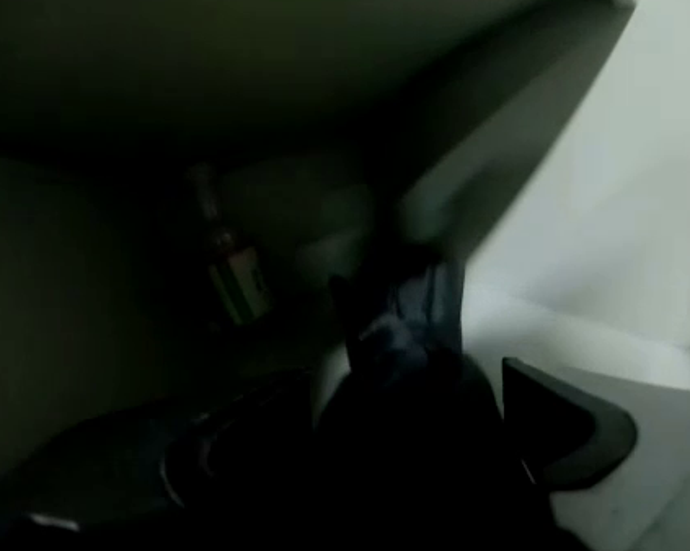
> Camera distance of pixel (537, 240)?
14.3 cm
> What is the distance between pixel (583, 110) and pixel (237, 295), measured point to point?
33.3 cm
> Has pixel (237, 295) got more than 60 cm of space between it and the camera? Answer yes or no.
no
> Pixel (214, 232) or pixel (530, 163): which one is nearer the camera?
pixel (530, 163)
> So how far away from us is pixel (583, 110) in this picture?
7.4 cm
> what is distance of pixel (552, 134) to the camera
9.8 cm
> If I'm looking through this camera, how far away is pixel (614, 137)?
6.5 cm
